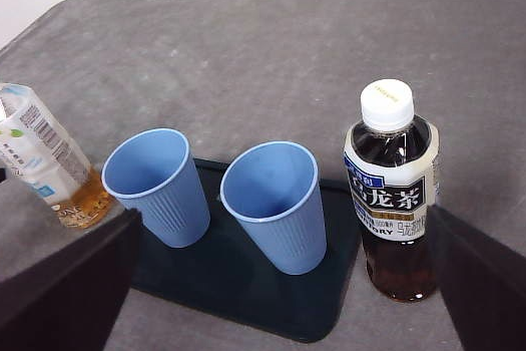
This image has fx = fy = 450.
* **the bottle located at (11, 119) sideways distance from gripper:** 0.24 m to the left
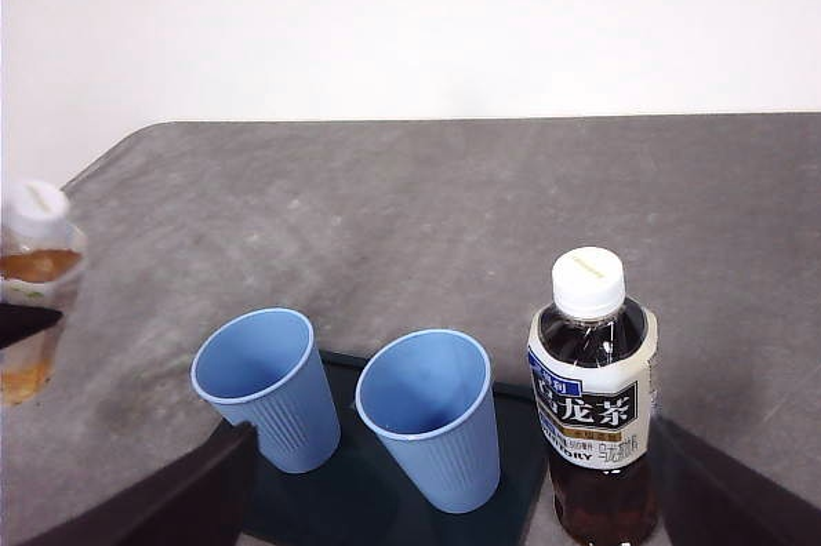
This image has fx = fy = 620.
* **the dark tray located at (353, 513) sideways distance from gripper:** 0.07 m to the left
